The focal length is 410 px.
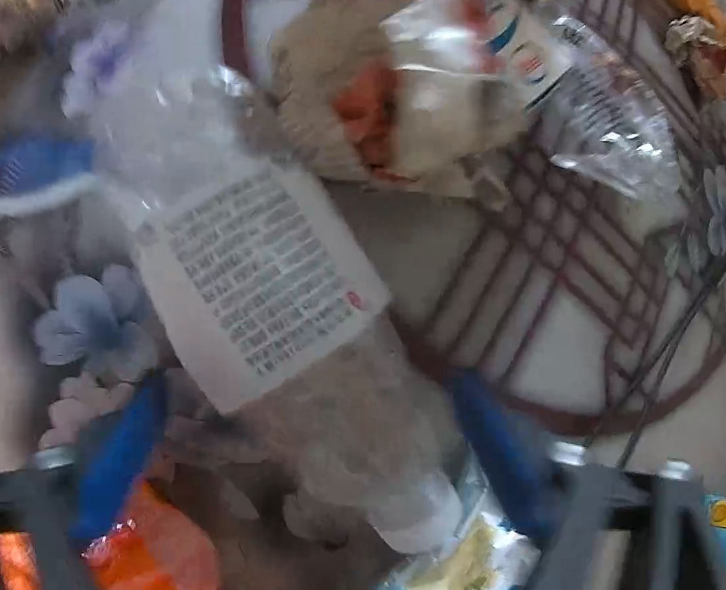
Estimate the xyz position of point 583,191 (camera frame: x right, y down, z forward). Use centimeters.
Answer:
(11.1, -4.8, 18.0)

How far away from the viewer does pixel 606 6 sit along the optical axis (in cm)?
20.2

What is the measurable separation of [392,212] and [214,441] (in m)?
0.112

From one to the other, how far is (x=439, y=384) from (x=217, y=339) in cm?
9.6

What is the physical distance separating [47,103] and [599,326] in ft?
0.926

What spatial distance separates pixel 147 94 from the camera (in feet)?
0.463

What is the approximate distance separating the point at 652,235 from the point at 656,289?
30 mm

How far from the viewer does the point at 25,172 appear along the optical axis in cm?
12.9

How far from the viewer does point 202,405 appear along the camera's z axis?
141 mm

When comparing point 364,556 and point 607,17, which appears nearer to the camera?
point 364,556

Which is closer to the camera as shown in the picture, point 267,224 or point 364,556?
point 267,224

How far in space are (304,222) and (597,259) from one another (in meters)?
0.153

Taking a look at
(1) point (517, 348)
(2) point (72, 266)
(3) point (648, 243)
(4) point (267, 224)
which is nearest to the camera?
(4) point (267, 224)

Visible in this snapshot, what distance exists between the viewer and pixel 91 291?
13.4 cm

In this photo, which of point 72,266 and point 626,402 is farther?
point 626,402

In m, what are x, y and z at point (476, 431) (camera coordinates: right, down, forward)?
(0.027, 0.032, 0.091)

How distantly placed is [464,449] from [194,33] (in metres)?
0.217

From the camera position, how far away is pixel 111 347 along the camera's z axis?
0.443 feet

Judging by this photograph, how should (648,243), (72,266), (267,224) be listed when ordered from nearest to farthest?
(267,224) < (72,266) < (648,243)

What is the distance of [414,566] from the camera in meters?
0.129

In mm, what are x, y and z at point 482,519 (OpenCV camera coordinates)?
(49, 88, 140)

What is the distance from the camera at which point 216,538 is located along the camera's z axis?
5.48 inches

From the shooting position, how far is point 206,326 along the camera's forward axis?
0.093m
